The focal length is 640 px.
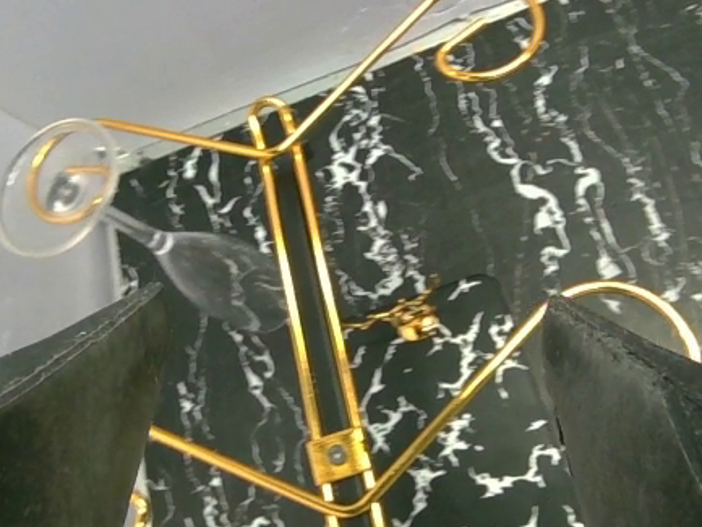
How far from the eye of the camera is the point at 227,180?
24.28 inches

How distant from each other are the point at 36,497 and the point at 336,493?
14.8 cm

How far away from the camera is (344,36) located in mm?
594

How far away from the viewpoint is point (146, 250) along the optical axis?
2.044ft

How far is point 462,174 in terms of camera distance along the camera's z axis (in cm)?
54.3

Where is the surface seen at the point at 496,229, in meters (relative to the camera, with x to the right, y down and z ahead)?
(0.120, -0.028, 0.521)

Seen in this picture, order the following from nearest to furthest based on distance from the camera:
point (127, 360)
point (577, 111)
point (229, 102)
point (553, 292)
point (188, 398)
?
point (127, 360) < point (553, 292) < point (577, 111) < point (188, 398) < point (229, 102)

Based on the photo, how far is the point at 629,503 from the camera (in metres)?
0.10

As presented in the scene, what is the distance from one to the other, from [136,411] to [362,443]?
0.367ft

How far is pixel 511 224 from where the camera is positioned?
1.700 ft

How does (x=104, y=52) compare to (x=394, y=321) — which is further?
(x=104, y=52)

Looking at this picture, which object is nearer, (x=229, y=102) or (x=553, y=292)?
(x=553, y=292)

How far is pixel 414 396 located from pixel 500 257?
5.16 inches

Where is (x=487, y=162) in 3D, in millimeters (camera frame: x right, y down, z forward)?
(117, -86, 539)

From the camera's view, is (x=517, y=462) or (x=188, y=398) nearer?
(x=517, y=462)

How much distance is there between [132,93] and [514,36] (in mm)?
363

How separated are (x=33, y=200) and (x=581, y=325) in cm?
26.6

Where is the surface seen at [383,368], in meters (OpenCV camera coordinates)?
(0.025, 0.081, 0.500)

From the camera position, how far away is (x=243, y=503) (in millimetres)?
525

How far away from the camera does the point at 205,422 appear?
555 millimetres

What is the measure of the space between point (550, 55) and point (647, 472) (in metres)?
0.52

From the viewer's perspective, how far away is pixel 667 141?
0.50m

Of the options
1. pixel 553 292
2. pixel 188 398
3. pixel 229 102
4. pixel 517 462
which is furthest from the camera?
pixel 229 102
